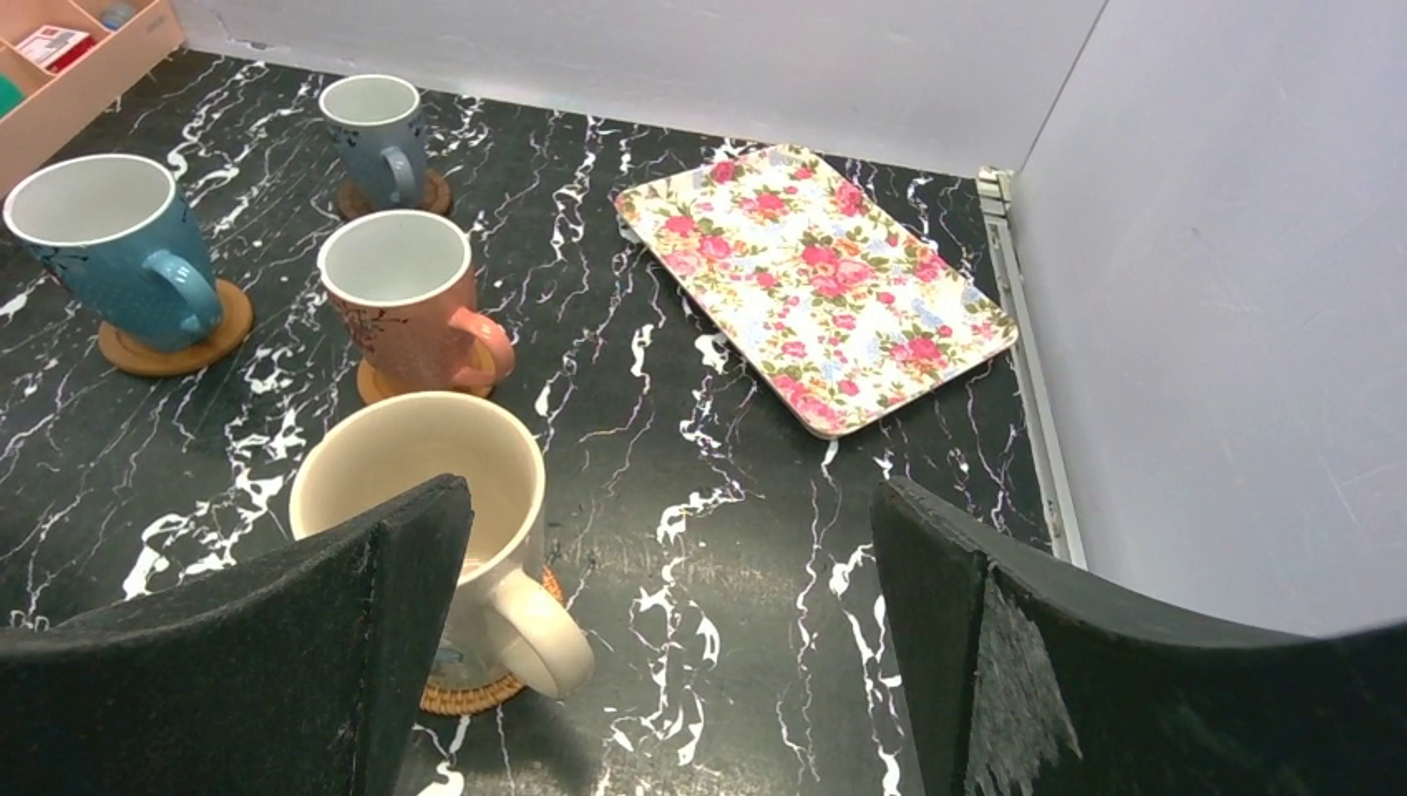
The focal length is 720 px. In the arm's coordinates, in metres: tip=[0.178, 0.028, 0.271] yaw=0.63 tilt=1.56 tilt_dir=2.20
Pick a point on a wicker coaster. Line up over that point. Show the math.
Wicker coaster: at (447, 703)
Going straight down, the gripper lands at: (638, 778)
Gap right in the image ~ -0.097 m
Gap up in the image ~ 0.031 m
Image right, in the arm's axes = (cos(yaw), sin(yaw)) = (cos(0.63), sin(0.63)) = (0.808, 0.589)
Image up, in the arm's axes = (-sin(yaw), cos(yaw)) = (-0.589, 0.808)
Move = gap right * image right + gap up * image up = -0.097 * (0.808, 0.589) + 0.031 * (-0.589, 0.808) = (-0.097, -0.032) m
Target = tip + move = (0.178, 0.028) + (-0.097, -0.032) = (0.081, -0.004) m
Distance to move = sqrt((-0.097)**2 + (-0.032)**2) = 0.102 m
Already lined up (within 0.02 m)? 0.102 >= 0.02, so no
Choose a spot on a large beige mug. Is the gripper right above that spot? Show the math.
Large beige mug: at (422, 435)
Going straight down, the gripper lands at: (638, 778)
Gap right in the image ~ -0.100 m
Gap up in the image ~ 0.105 m
Image right, in the arm's axes = (cos(yaw), sin(yaw)) = (cos(0.63), sin(0.63)) = (0.808, 0.589)
Image up, in the arm's axes = (-sin(yaw), cos(yaw)) = (-0.589, 0.808)
Move = gap right * image right + gap up * image up = -0.100 * (0.808, 0.589) + 0.105 * (-0.589, 0.808) = (-0.143, 0.026) m
Target = tip + move = (0.178, 0.028) + (-0.143, 0.026) = (0.035, 0.054) m
Distance to move = sqrt((-0.143)**2 + 0.026**2) = 0.145 m
Lined up (within 0.02 m)? 0.145 >= 0.02, so no
